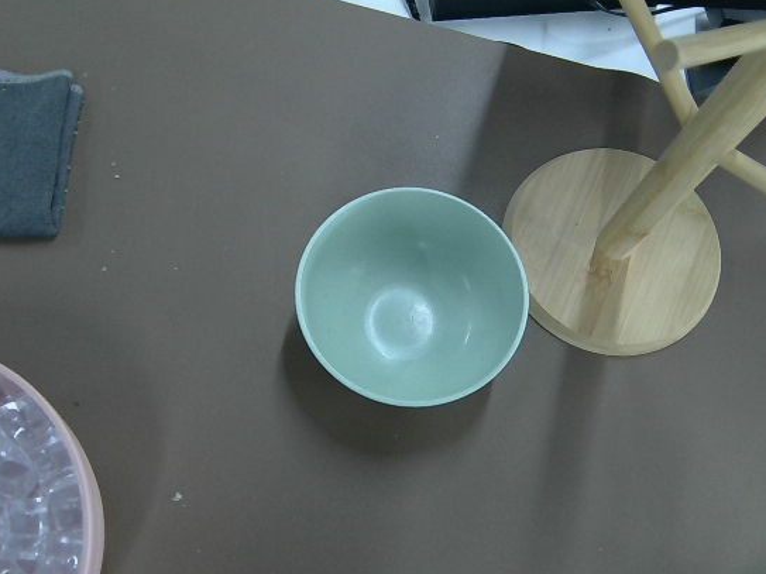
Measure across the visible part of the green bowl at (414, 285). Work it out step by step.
Actual size ≈ 13.3 cm
Edge pixels: (295, 296), (526, 296)
Size in pixels = 526 - 295 = 231 px
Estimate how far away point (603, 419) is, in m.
0.415
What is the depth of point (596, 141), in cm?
47.7
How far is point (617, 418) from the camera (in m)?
0.416
